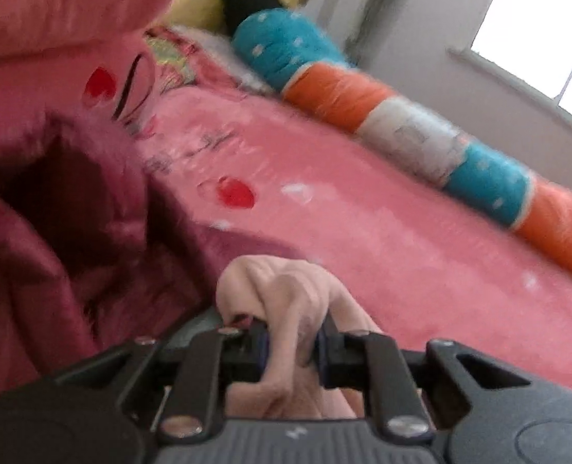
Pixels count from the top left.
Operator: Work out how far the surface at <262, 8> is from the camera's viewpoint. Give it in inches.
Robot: 41.1 inches or so.
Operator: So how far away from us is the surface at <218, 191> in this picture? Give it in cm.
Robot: The surface at <218, 191> sits about 49.9 centimeters away.
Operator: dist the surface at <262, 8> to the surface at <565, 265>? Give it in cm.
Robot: Roughly 111.6 centimeters.
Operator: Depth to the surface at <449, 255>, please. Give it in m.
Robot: Maybe 0.593 meters.
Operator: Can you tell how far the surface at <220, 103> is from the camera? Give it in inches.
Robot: It's roughly 30.1 inches from the lens.
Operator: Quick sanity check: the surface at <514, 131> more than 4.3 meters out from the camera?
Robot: No
